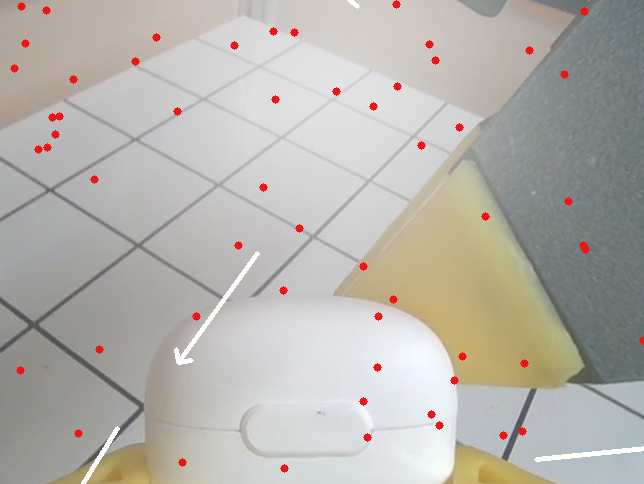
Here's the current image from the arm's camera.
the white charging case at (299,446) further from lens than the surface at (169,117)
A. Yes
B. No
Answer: B
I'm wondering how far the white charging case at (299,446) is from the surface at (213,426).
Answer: 1.1 cm
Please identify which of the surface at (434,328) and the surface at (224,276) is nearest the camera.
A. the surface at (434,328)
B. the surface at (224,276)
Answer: A
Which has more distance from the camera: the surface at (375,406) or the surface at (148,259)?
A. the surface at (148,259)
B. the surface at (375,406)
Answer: A
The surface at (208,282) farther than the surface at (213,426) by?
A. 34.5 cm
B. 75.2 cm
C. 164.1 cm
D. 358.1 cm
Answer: A
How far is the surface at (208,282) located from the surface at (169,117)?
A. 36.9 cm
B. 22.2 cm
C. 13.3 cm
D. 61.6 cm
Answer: B
